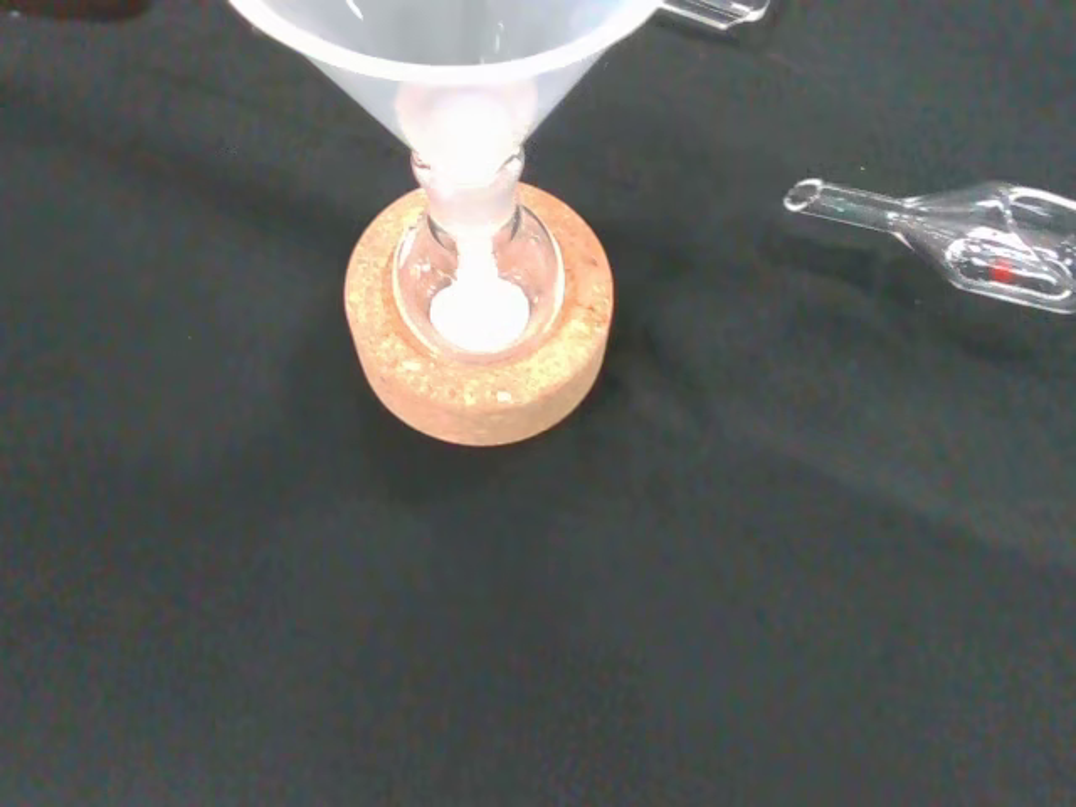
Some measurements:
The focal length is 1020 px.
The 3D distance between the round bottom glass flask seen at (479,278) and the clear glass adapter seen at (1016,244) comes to 177mm.
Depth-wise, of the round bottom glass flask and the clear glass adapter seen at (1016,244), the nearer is the round bottom glass flask.
